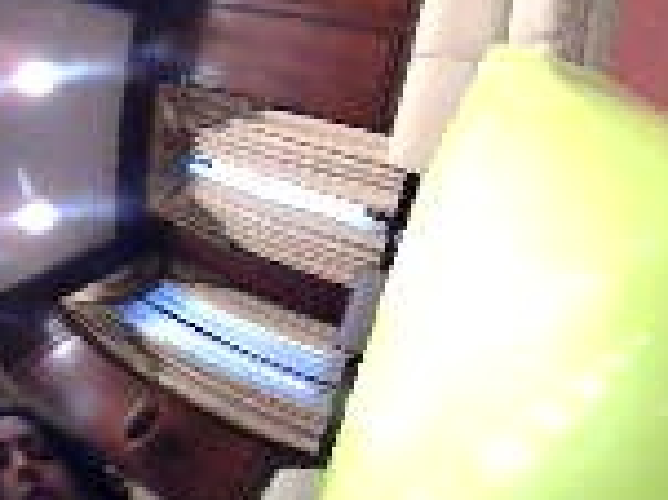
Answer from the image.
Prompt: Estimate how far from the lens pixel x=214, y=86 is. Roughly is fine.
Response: ~3.2 m.

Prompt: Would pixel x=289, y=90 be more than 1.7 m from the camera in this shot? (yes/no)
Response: Yes.

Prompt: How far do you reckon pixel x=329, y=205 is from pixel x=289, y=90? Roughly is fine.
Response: ~1.2 m.

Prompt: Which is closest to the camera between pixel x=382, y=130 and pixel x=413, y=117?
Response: Pixel x=413, y=117.

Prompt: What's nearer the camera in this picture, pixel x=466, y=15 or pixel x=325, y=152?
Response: Pixel x=466, y=15.

